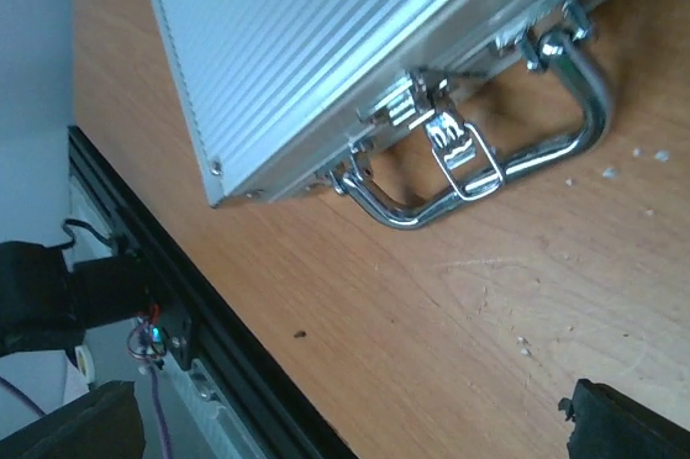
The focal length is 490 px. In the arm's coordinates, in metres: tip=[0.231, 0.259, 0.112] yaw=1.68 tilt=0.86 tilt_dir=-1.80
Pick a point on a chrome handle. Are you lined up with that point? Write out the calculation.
Chrome handle: at (562, 57)
Spot straight below the gripper: (587, 296)
Error right in the image ~ -0.002 m
Error up in the image ~ 0.075 m
Image right, in the arm's axes = (cos(yaw), sin(yaw)) = (cos(1.68), sin(1.68)) = (-0.109, 0.994)
Image up, in the arm's axes = (-sin(yaw), cos(yaw)) = (-0.994, -0.109)
Move = error right * image right + error up * image up = -0.002 * (-0.109, 0.994) + 0.075 * (-0.994, -0.109) = (-0.074, -0.010) m
New position = tip + move = (0.231, 0.259) + (-0.074, -0.010) = (0.157, 0.249) m
Distance to move = sqrt((-0.074)**2 + (-0.010)**2) = 0.075 m
Lined up (within 0.02 m)? 0.075 >= 0.02, so no
